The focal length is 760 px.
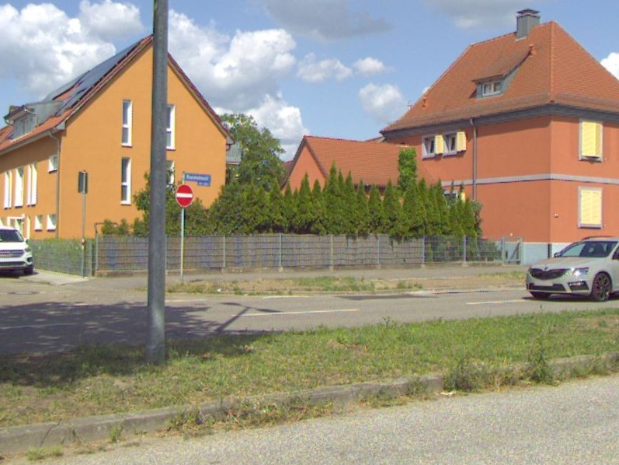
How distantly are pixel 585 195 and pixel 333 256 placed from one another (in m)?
12.3

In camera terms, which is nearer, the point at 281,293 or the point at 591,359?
the point at 591,359

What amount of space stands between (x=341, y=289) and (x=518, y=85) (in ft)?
62.2

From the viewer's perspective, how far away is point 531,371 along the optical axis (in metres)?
7.54

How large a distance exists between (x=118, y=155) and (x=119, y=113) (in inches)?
83.4

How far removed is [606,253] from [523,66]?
1867 centimetres

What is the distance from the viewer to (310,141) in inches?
1391

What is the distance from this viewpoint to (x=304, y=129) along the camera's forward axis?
3602 centimetres

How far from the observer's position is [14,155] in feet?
145

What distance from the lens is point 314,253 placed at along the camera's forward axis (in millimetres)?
27466

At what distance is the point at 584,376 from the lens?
757 cm

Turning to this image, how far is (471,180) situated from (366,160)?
4.83 meters

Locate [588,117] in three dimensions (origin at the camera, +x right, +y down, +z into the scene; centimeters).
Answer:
(1164, -466, 3339)

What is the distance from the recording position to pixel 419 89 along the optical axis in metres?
41.0

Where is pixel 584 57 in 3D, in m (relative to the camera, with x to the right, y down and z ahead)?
(12.58, -7.79, 36.50)

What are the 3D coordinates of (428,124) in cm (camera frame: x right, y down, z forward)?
(570, -506, 3784)

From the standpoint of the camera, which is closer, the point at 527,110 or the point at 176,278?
the point at 176,278

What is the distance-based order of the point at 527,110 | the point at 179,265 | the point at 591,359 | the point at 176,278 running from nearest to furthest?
the point at 591,359 → the point at 176,278 → the point at 179,265 → the point at 527,110

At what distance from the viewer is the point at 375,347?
788 centimetres

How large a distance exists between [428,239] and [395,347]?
23493mm

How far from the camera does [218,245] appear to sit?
25.4 m

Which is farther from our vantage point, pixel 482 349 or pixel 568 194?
pixel 568 194

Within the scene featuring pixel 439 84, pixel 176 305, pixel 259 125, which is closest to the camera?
pixel 176 305
